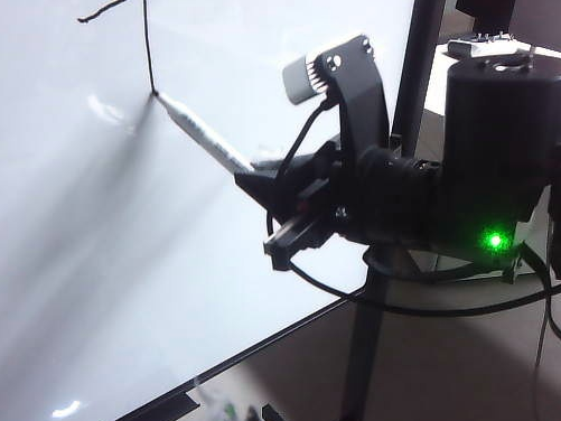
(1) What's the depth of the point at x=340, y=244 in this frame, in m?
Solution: 0.673 m
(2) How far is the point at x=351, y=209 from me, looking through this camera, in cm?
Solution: 31.6 cm
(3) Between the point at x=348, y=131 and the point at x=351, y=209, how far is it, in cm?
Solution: 4.8 cm
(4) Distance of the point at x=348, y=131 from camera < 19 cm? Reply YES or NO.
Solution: NO
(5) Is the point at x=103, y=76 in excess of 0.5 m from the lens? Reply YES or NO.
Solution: NO
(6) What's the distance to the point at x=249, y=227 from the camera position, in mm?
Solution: 544 mm
